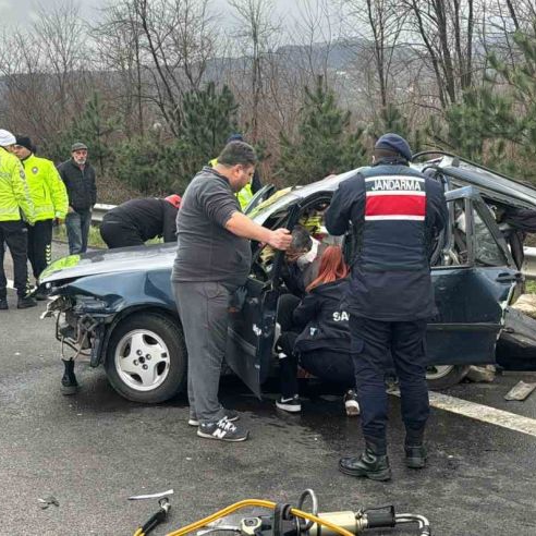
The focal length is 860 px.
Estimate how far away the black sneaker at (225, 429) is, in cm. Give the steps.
Edge pixels: (197, 427), (248, 434)
Actual span parallel to the image plane ~ 29.6 cm
Apparent span = sqrt((248 - 197)**2 + (434 - 427)**2) = 51 px
Depth = focal length * actual span / apparent span = 860 * 29.6 / 51 = 499.1 cm
